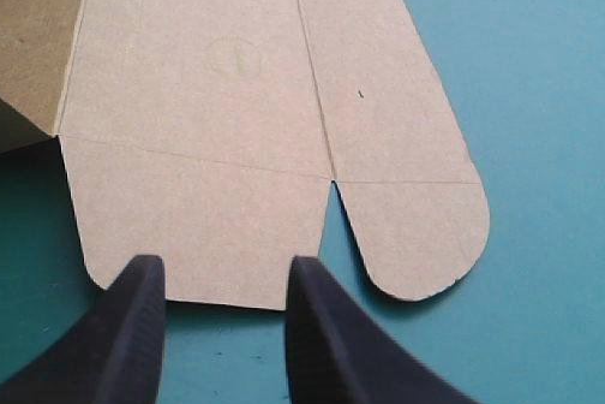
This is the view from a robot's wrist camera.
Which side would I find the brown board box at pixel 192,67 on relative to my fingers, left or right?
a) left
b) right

a

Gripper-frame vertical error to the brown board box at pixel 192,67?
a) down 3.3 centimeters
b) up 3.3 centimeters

a

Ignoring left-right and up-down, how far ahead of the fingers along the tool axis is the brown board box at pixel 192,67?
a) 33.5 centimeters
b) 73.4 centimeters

a

